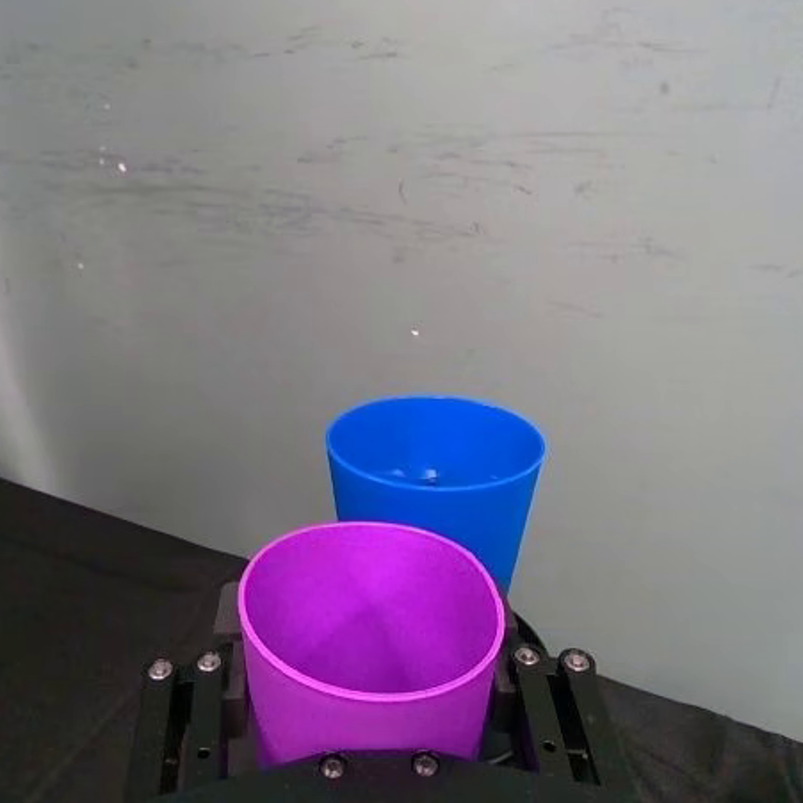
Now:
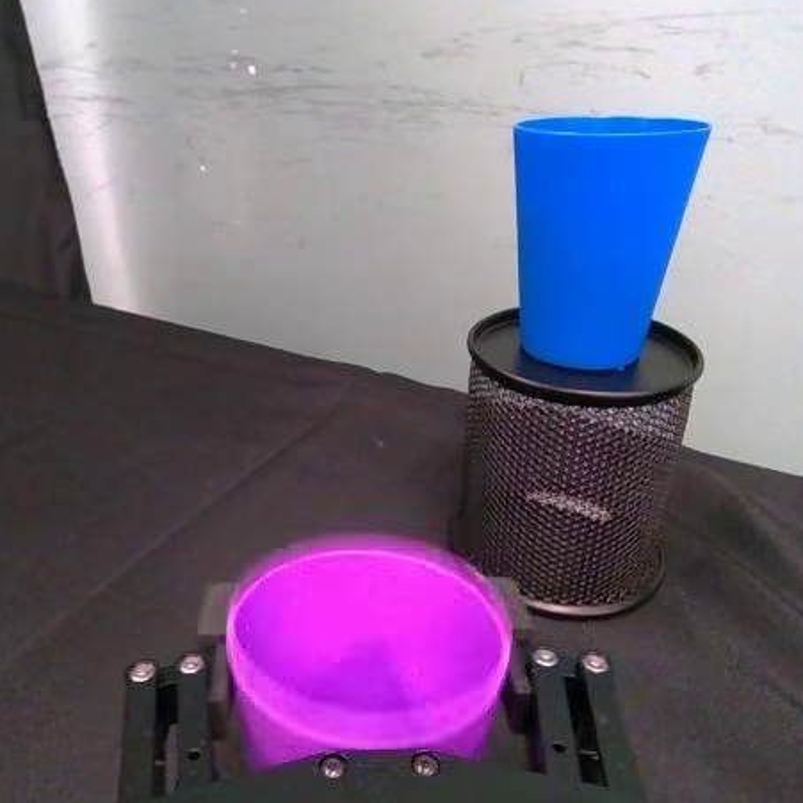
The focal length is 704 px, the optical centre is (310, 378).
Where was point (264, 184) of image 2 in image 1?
[145, 284]
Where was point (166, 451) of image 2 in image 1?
out of view
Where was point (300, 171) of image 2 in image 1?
[181, 273]
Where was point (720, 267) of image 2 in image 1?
[614, 384]
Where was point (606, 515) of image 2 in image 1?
out of view
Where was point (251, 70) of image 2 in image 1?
[122, 167]
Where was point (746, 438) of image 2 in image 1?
[652, 550]
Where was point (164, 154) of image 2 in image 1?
[38, 249]
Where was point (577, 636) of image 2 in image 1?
out of view
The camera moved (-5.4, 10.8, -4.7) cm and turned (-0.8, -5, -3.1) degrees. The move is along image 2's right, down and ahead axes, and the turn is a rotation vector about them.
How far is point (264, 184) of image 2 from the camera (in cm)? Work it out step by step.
Same point in image 1: (145, 284)
Lens distortion: small
With the camera's turn undone = (145, 284) rotated by (0.8, 5, 3.1) degrees = (214, 269)
Disparity in y = 269 - 184 = 85 px
Pixels from centre = 269 - 378 = -109 px
Depth = (focal length × move down - pixels from centre × move ahead) / disparity = (704 × 10.8 - (-109) × (-4.7)) / 85 = (7603.2 - 512.3) / 85 = 7090.9 / 85 = 83.4 cm
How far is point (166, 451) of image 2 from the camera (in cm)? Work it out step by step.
Same point in image 1: out of view, so can't triangulate
Estimated depth ≈ 39.3 cm
